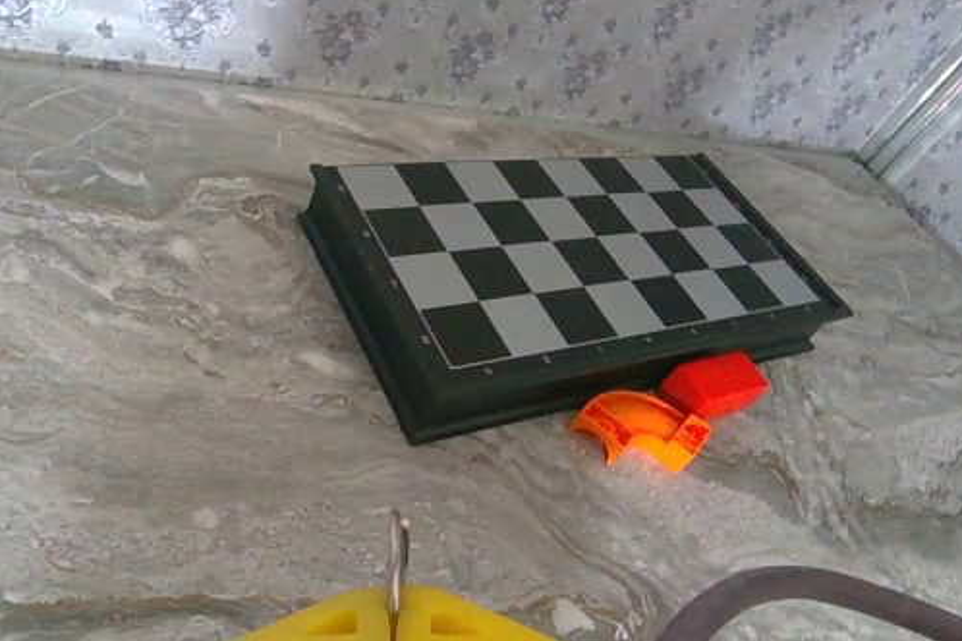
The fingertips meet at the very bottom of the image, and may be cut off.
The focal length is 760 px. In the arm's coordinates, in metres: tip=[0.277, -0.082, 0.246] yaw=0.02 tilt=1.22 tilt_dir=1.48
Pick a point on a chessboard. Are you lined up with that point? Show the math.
Chessboard: pixel (509, 290)
Where the gripper would land if it went straight down: below the image
Offset right in the image ≈ 0.126 m
Offset up in the image ≈ 0.291 m
Image right, in the arm's axes = (cos(yaw), sin(yaw)) = (cos(0.02), sin(0.02)) = (1.000, 0.020)
Image up, in the arm's axes = (-sin(yaw), cos(yaw)) = (-0.020, 1.000)
Move = offset right × image right + offset up × image up = 0.126 × (1.000, 0.020) + 0.291 × (-0.020, 1.000) = (0.120, 0.294) m
Target = tip + move = (0.277, -0.082) + (0.120, 0.294) = (0.397, 0.212) m
Length of the move = √(0.120² + 0.294²) = 0.318 m
Lined up (within 0.02 m)? 0.318 ≥ 0.02, so no
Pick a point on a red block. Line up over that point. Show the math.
Red block: pixel (709, 387)
Where the gripper would land if it went straight down: below the image
Offset right in the image ≈ 0.262 m
Offset up in the image ≈ 0.263 m
Image right, in the arm's axes = (cos(yaw), sin(yaw)) = (cos(0.02), sin(0.02)) = (1.000, 0.020)
Image up, in the arm's axes = (-sin(yaw), cos(yaw)) = (-0.020, 1.000)
Move = offset right × image right + offset up × image up = 0.262 × (1.000, 0.020) + 0.263 × (-0.020, 1.000) = (0.257, 0.268) m
Target = tip + move = (0.277, -0.082) + (0.257, 0.268) = (0.534, 0.186) m
Length of the move = √(0.257² + 0.268²) = 0.371 m
Lined up already (within 0.02 m)? 0.371 ≥ 0.02, so no
